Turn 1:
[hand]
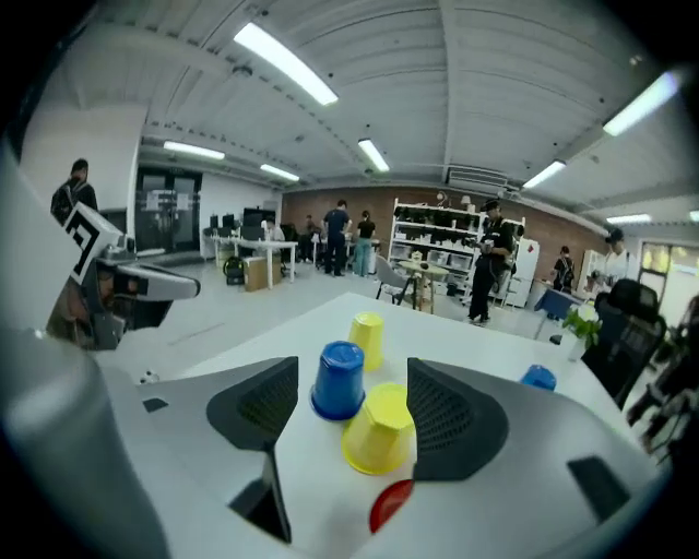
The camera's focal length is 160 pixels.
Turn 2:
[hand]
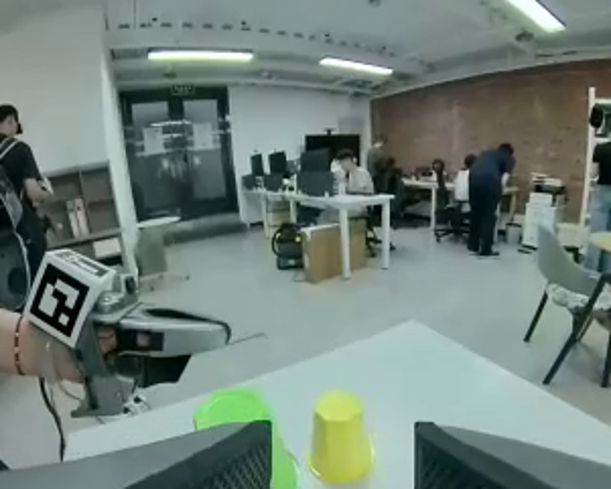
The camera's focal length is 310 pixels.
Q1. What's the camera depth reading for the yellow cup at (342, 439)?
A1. roughly 0.25 meters

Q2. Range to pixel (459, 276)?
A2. roughly 2.71 meters

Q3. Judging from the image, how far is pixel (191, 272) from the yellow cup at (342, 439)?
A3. roughly 3.47 meters

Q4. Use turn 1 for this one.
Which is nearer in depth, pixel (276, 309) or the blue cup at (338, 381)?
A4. the blue cup at (338, 381)

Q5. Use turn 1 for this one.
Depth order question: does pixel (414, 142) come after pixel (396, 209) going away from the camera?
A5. nope

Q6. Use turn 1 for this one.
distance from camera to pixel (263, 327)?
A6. roughly 1.57 meters

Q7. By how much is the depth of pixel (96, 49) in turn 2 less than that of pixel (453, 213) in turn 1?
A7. 0.81 meters

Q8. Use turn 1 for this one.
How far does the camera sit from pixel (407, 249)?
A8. roughly 3.74 meters

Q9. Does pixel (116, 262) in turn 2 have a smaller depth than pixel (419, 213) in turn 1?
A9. yep

